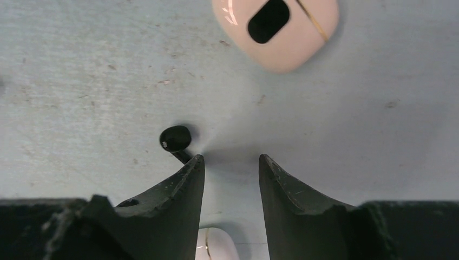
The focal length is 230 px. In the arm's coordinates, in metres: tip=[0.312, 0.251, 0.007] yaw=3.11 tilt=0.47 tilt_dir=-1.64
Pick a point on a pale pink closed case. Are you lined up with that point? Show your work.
Pale pink closed case: pixel (276, 27)
Spot straight below the gripper: (230, 156)
Error right in the image ≈ 0.021 m
Error up in the image ≈ 0.076 m
Image right, in the arm's axes = (cos(yaw), sin(yaw)) = (cos(3.11), sin(3.11)) = (-1.000, 0.032)
Image up, in the arm's axes = (-sin(yaw), cos(yaw)) = (-0.032, -1.000)
Move = error right × image right + error up × image up = 0.021 × (-1.000, 0.032) + 0.076 × (-0.032, -1.000) = (-0.023, -0.075) m
Goal = tip + move = (0.312, 0.251) + (-0.023, -0.075) = (0.289, 0.176) m
Distance to move = √((-0.023)² + (-0.075)²) = 0.078 m
Lined up (within 0.02 m)? 0.078 ≥ 0.02, so no
